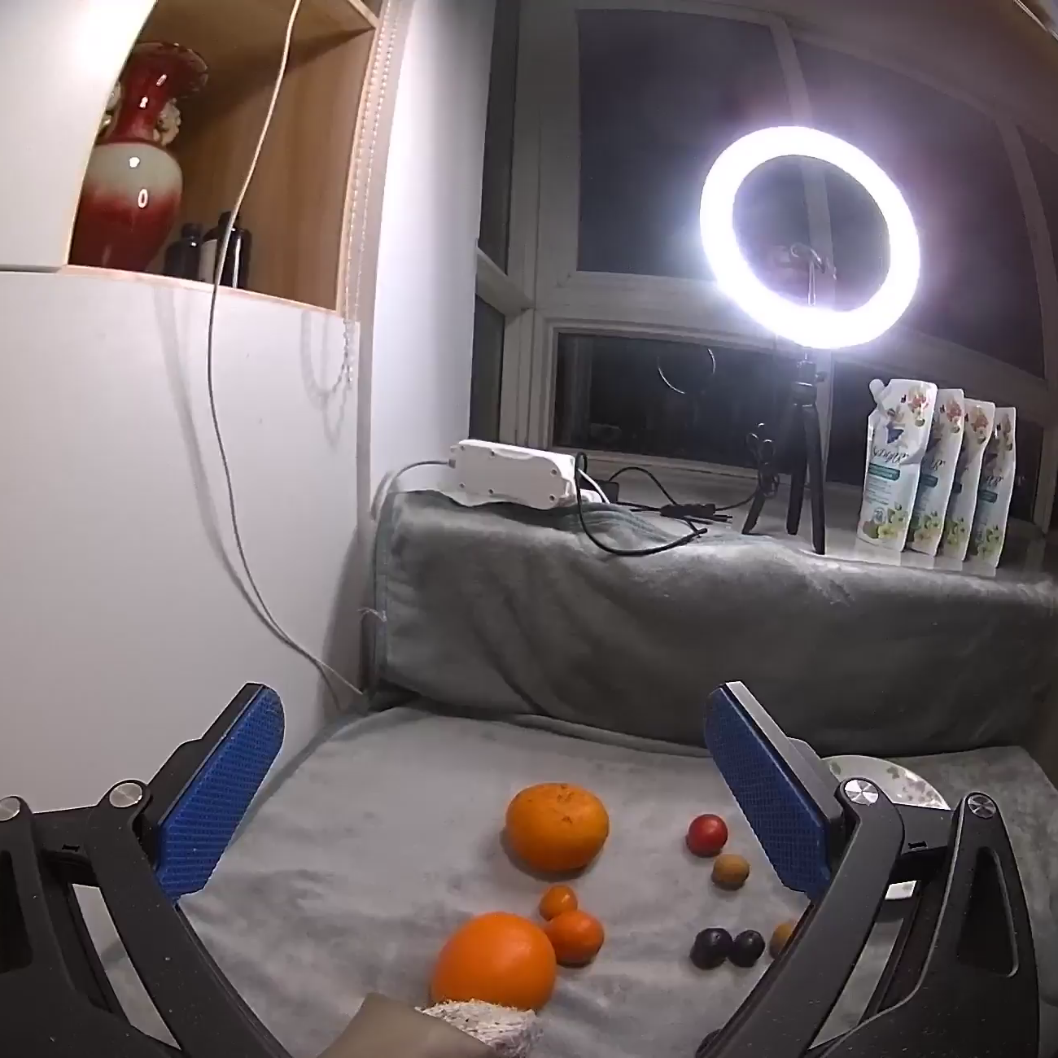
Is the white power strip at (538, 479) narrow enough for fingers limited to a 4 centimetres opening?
No
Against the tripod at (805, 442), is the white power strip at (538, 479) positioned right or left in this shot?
Left
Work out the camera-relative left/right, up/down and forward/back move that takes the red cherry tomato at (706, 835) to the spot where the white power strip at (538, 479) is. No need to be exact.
Left: 12 centimetres, up: 28 centimetres and forward: 16 centimetres
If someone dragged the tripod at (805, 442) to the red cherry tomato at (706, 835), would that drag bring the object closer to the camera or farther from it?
Closer
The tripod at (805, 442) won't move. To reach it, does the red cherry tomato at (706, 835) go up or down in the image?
Up
